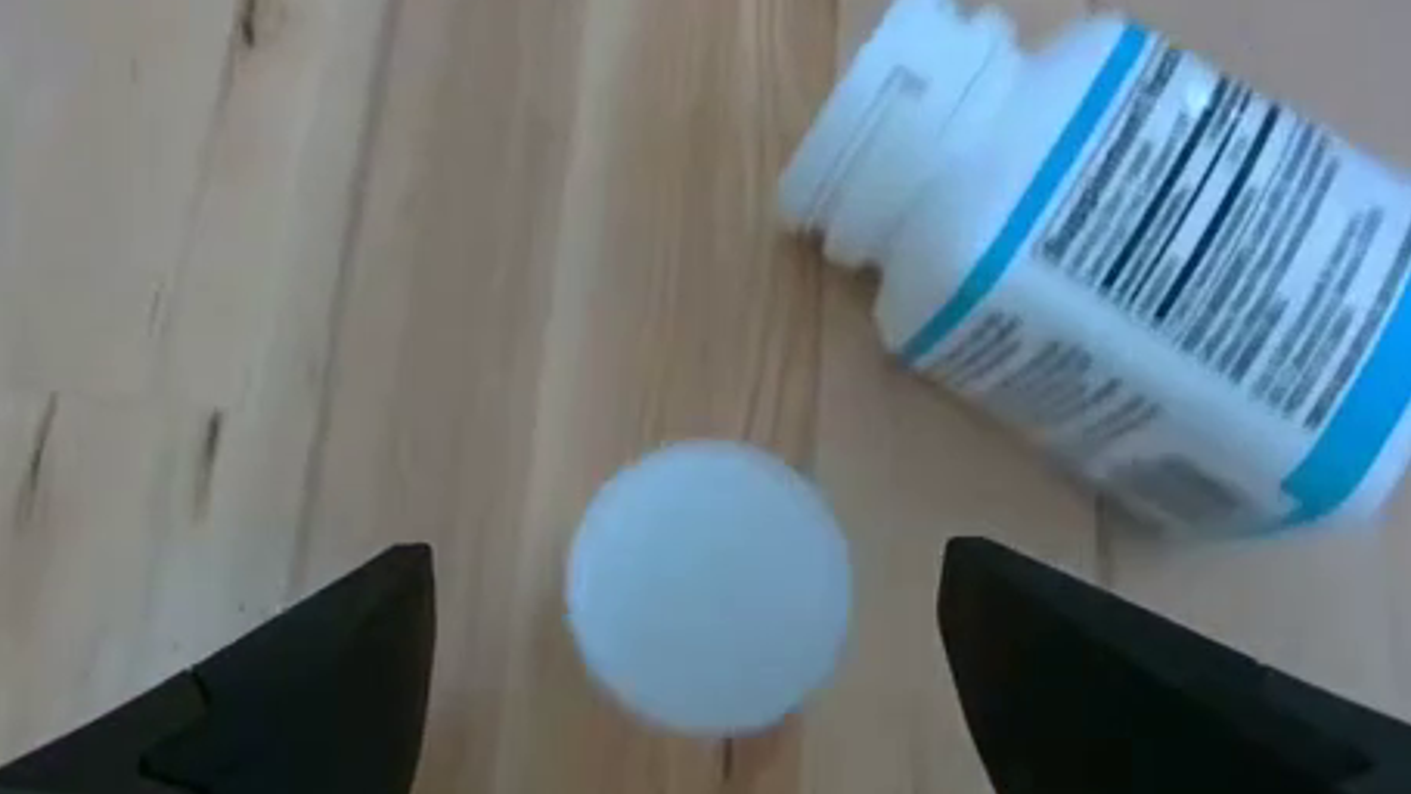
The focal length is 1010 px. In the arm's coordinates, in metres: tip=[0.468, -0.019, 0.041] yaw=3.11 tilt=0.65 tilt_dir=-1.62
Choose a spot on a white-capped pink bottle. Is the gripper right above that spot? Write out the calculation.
White-capped pink bottle: at (708, 584)
Where the gripper would land: (688, 589)
Error right in the image ≈ 0.000 m
Error up in the image ≈ -0.002 m
Image right, in the arm's axes = (cos(yaw), sin(yaw)) = (cos(3.11), sin(3.11)) = (-1.000, 0.032)
Image up, in the arm's axes = (-sin(yaw), cos(yaw)) = (-0.032, -1.000)
Move = error right · image right + error up · image up = 0.000 · (-1.000, 0.032) + (-0.002) · (-0.032, -1.000) = (0.000, 0.002) m
Target = tip + move = (0.468, -0.019) + (0.000, 0.002) = (0.468, -0.017) m
Distance to move = √(0.000² + 0.002²) = 0.002 m
Lined up (within 0.02 m)? 0.002 < 0.02, so yes
